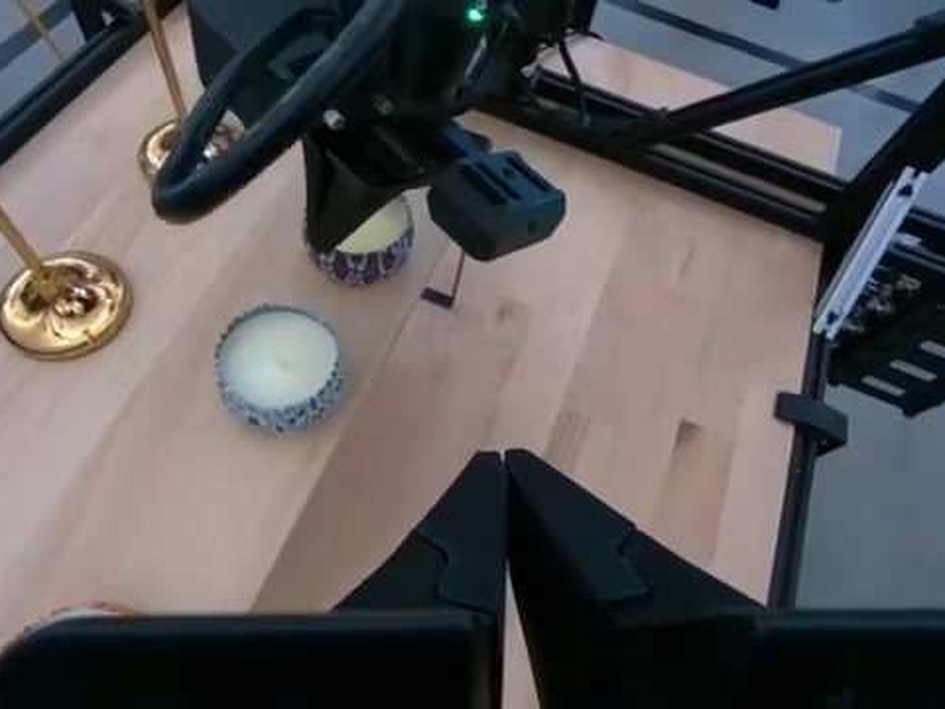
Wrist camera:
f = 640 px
1. I'd like to know the width of the candle at (x=278, y=355). Measure in cm.
6.0 cm
2. How far off is the candle at (x=278, y=355) from whoever took this picture, in cm?
30.8 cm
